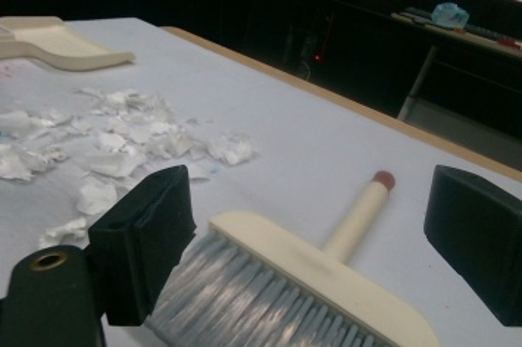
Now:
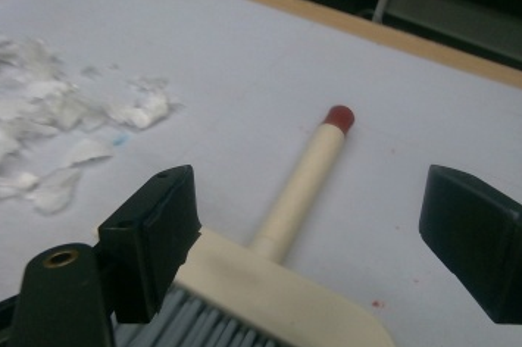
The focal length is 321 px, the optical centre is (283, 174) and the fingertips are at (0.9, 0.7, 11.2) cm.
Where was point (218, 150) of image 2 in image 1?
[288, 189]
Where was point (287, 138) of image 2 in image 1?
[342, 189]
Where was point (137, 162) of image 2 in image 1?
[228, 187]
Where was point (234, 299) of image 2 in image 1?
[312, 280]
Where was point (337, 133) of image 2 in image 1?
[383, 189]
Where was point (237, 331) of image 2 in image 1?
[312, 307]
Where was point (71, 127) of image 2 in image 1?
[180, 155]
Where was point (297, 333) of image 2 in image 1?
[361, 311]
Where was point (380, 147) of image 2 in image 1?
[415, 208]
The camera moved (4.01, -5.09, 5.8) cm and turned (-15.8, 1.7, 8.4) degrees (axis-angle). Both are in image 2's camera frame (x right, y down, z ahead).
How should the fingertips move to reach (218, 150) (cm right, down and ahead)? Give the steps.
In image 1: (288, 189)
Lens distortion: small
Without the rotation = (288, 189) rotated by (15.8, -1.7, -8.4) degrees = (274, 99)
Disparity in x = 274 − 218 = 56 px
Pixels from centre = 274 − 283 = -9 px
Depth = (focal length × move right − pixels from centre × move ahead) ÷ disparity = (321 × 4.01 − (-9) × 5.8) ÷ 56 = (1287.21 − (-52.2)) ÷ 56 = 1339.41 ÷ 56 = 23.9 cm
Right of the camera = (x − centre x) × depth ÷ focal length = (218 − 283) × 23.9 ÷ 321 = -4.8 cm
Down from the camera = (y − centre y) × depth ÷ focal length = (150 − 174) × 23.9 ÷ 321 = -1.8 cm
Offset = (right, down, depth) − fingertips = (-4.8, -1.8, 23.9) − (0.9, 0.7, 11.2) = (-5.7, -2.5, 12.7) cm
Between the fingers? no
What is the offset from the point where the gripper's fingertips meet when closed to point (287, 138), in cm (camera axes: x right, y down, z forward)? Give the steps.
In image 1: (342, 189)
Lens distortion: small
Without the rotation = (342, 189) rotated by (15.8, -1.7, -8.4) degrees = (329, 91)
Disparity in y = 91 − 138 = -47 px
Pixels from centre = 91 − 174 = -83 px
Depth = (focal length × move down − pixels from centre × move ahead) ÷ disparity = (321 × (-5.09) − (-83) × 5.8) ÷ (-47) = (-1633.89 − (-481.4)) ÷ (-47) = -1152.49 ÷ (-47) = 24.5 cm
Right of the camera = (x − centre x) × depth ÷ focal length = (287 − 283) × 24.5 ÷ 321 = 0.3 cm
Down from the camera = (y − centre y) × depth ÷ focal length = (138 − 174) × 24.5 ÷ 321 = -2.7 cm
Offset = (right, down, depth) − fingertips = (0.3, -2.7, 24.5) − (0.9, 0.7, 11.2) = (-0.6, -3.4, 13.3) cm
Between the fingers? no
